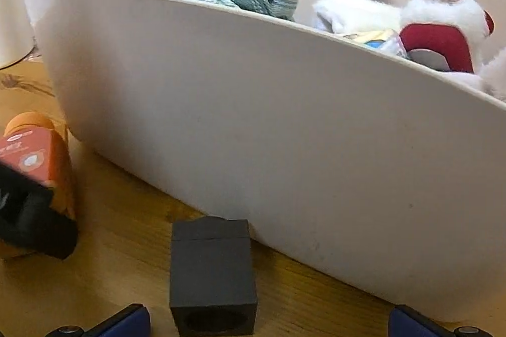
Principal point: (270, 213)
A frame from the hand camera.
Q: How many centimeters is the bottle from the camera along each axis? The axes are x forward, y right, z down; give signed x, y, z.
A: (15.8, -11.9, -3.0)
